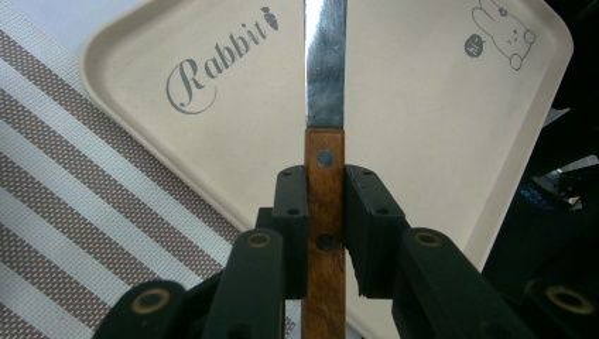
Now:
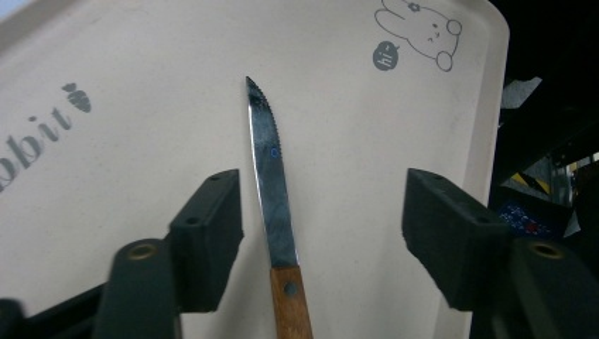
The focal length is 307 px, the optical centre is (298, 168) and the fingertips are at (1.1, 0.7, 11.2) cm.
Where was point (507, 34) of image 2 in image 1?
[571, 52]
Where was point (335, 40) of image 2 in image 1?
[440, 23]
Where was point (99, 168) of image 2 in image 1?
[282, 70]
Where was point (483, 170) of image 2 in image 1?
[525, 152]
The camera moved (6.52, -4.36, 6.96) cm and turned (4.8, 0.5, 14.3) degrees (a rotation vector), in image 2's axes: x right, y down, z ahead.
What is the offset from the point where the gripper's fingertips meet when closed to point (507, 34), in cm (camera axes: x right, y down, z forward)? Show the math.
In image 1: (571, 52)
Lens distortion: small
Corrected for the turn = (571, 52) rotated by (-4.8, -0.5, -14.3) degrees = (524, 21)
Parallax in x = 524 - 507 = 17 px
Pixels from centre = 524 - 298 = 226 px
Depth = (focal length * move right - pixels from centre * move ahead) / parallax = (307 * 6.52 - 226 * 6.96) / 17 = (2001.64 - 1572.96) / 17 = 428.68 / 17 = 25.2 cm
Right of the camera: about 17.4 cm
Down from the camera: about -11.2 cm
Offset = (right, down, depth) - fingertips = (17.4, -11.2, 25.2) - (1.1, 0.7, 11.2) = (16.3, -11.9, 14.0) cm
Between the fingers? no
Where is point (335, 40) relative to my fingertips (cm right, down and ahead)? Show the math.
In image 1: (440, 23)
Lens distortion: small
Corrected for the turn = (440, 23) rotated by (-4.8, -0.5, -14.3) degrees = (396, 25)
Parallax in x = 396 - 335 = 61 px
Pixels from centre = 396 - 298 = 98 px
Depth = (focal length * move right - pixels from centre * move ahead) / parallax = (307 * 6.52 - 98 * 6.96) / 61 = (2001.64 - 682.08) / 61 = 1319.56 / 61 = 21.6 cm
Right of the camera = (x - centre x) * depth / focal length = (335 - 298) * 21.6 / 307 = 2.6 cm
Down from the camera = (y - centre y) * depth / focal length = (40 - 168) * 21.6 / 307 = -9.0 cm
Offset = (right, down, depth) - fingertips = (2.6, -9.0, 21.6) - (1.1, 0.7, 11.2) = (1.5, -9.7, 10.4) cm
Between the fingers? no
